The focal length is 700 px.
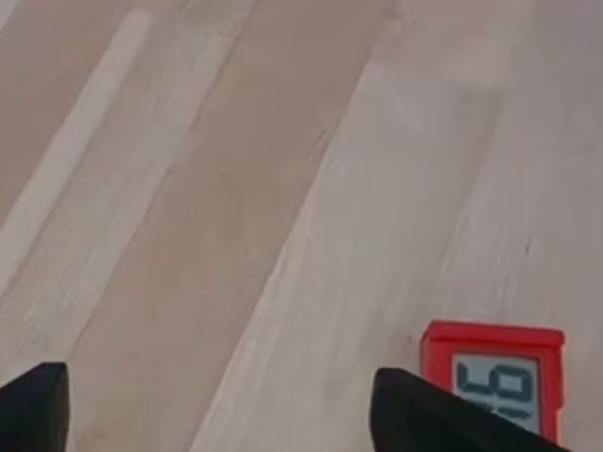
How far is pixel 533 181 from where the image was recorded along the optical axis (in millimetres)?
240

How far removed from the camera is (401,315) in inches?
8.70

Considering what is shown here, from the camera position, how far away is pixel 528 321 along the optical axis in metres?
0.221

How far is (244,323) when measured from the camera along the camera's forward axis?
21.9cm

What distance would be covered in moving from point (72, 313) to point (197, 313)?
0.042 metres

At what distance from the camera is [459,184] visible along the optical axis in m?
0.240

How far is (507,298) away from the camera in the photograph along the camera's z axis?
0.734 ft

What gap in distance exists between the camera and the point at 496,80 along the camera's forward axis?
10.10 inches

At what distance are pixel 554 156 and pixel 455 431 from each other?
0.577 ft

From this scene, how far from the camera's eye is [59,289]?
0.732 ft

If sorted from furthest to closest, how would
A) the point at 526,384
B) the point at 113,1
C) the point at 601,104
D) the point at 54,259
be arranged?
1. the point at 113,1
2. the point at 601,104
3. the point at 54,259
4. the point at 526,384

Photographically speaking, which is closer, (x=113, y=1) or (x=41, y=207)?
(x=41, y=207)

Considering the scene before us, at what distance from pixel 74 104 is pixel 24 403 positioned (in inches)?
7.58

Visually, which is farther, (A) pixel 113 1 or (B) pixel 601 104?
(A) pixel 113 1

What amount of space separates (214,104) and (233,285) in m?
0.070

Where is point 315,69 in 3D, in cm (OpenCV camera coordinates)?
(0.4, -5.5, 25.9)

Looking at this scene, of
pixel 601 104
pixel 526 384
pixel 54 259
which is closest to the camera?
pixel 526 384

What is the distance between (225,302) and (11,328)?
0.072 m

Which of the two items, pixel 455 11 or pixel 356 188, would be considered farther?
pixel 455 11

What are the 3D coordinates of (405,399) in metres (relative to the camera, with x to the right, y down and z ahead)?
(0.013, 0.023, 0.097)

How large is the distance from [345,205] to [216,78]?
69 millimetres

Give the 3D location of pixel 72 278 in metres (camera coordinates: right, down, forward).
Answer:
(-0.077, 0.017, 0.225)

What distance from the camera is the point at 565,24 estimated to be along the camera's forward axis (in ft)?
0.872
